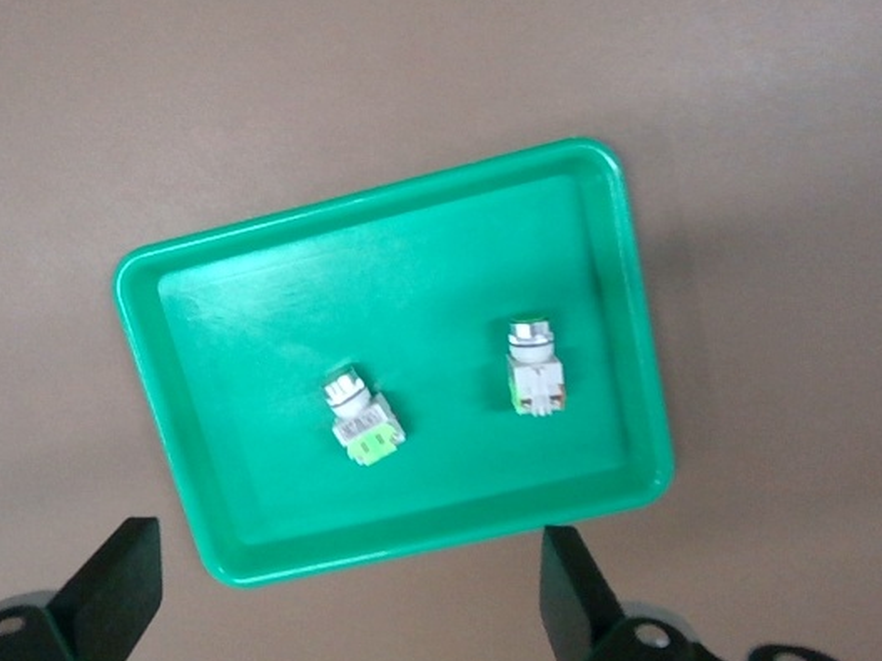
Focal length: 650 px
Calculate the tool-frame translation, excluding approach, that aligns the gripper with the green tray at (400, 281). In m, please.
Move 0.015m to the right and 0.062m up.
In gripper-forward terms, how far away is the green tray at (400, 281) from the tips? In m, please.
About 0.285m.
